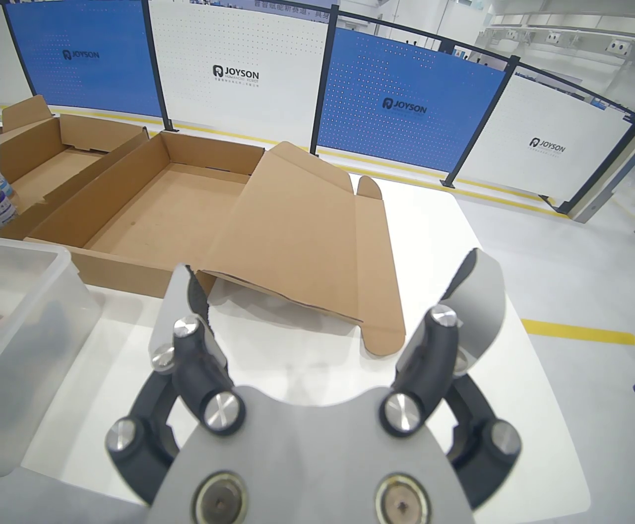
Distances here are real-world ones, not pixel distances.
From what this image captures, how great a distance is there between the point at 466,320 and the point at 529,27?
12.827 ft

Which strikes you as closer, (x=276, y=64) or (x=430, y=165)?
(x=276, y=64)

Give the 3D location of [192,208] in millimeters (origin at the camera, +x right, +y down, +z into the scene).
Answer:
(-217, -79, 411)

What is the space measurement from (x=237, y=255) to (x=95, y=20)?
302.4 cm

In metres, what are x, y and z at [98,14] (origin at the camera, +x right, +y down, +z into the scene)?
(-1.818, -1.992, 1.683)

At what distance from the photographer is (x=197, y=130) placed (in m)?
2.360

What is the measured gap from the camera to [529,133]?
2.017 metres

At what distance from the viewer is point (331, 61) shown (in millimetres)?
1865

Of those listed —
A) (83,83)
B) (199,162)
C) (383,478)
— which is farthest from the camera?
(83,83)

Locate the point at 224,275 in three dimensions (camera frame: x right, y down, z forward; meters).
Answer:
(-0.097, 0.024, 0.251)

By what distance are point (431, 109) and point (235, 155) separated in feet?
7.250

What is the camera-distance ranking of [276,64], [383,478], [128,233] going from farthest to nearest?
[276,64], [128,233], [383,478]

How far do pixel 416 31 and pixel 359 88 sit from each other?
0.584 metres

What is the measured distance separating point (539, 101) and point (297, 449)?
2898mm

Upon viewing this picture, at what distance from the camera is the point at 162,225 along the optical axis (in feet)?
1.231

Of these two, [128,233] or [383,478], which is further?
[128,233]

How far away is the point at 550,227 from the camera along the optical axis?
2.164m

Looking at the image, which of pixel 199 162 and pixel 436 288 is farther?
pixel 199 162

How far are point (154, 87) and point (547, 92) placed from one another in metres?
3.439

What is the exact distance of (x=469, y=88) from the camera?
1.868m

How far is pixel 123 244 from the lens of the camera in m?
0.338

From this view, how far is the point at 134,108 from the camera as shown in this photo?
7.388ft

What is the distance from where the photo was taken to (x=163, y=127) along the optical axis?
234.6 cm
